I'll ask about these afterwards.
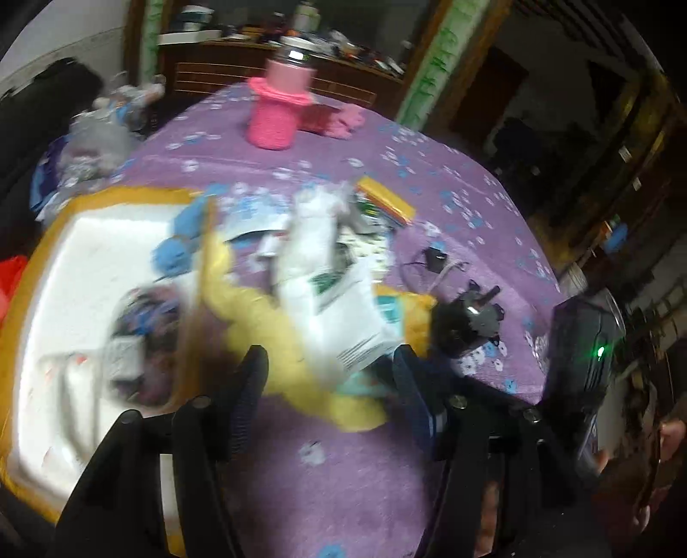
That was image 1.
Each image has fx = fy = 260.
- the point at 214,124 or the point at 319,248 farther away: the point at 214,124
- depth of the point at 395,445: 187 mm
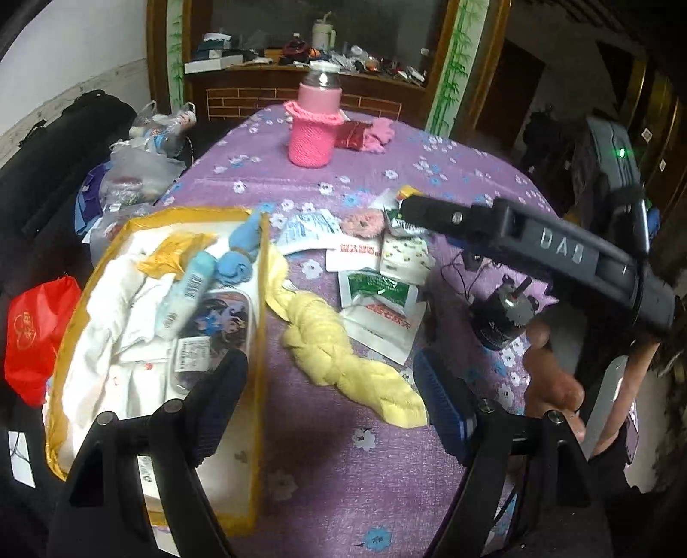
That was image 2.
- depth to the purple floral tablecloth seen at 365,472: 167 mm
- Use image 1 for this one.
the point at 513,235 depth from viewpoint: 505 mm
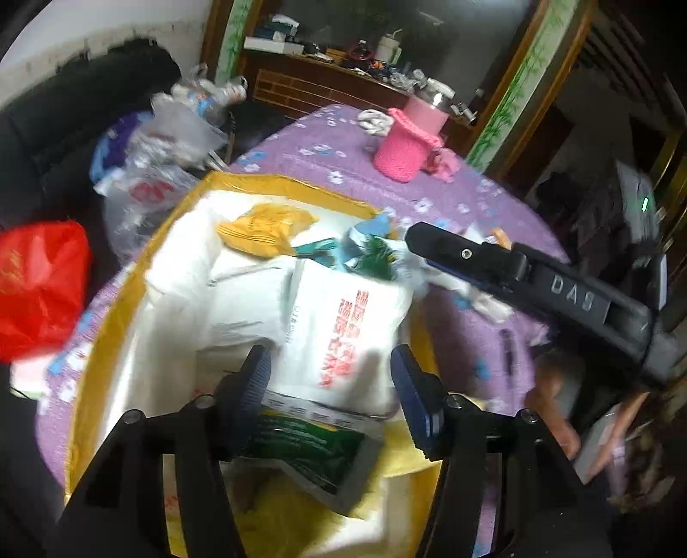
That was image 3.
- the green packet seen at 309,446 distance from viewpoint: 96 mm
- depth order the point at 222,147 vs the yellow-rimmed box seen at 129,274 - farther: the point at 222,147
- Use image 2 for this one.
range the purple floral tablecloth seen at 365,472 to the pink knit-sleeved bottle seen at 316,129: 446 mm
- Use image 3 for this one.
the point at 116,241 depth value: 470 mm
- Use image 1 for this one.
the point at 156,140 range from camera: 311 mm
